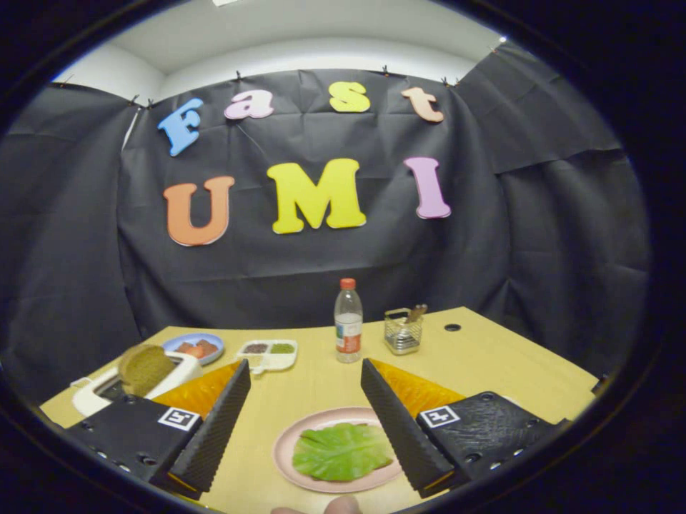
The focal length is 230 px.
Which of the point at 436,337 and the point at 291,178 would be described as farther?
the point at 291,178

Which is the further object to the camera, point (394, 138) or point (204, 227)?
point (394, 138)

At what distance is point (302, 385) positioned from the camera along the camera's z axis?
0.42 metres

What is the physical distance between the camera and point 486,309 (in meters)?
0.94

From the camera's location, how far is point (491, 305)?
3.056 feet

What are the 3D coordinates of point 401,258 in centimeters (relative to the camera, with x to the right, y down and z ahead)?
(24.3, 0.8, 92.7)

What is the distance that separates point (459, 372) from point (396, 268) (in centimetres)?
58.0

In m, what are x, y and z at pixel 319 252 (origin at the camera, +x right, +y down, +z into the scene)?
(-0.089, -0.021, 0.887)

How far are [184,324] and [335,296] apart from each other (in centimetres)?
68.5

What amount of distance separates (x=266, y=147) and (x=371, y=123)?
493 mm

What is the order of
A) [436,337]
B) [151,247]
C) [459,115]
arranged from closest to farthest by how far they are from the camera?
[436,337], [151,247], [459,115]

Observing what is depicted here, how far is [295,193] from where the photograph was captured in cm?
86.1

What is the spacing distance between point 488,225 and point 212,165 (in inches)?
49.74

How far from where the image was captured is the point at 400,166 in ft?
2.96

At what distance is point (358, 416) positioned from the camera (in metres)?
0.29

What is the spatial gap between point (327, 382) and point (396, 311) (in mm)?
301

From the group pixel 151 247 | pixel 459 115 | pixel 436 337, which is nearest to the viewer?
pixel 436 337

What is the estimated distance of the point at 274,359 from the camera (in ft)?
1.68

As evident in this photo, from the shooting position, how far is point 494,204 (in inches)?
35.21

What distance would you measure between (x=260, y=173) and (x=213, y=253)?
417 mm

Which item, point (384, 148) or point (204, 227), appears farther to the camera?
point (384, 148)

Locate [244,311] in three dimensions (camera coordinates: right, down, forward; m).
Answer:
(-0.387, 0.252, 0.838)

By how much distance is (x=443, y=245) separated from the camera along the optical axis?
0.95 meters
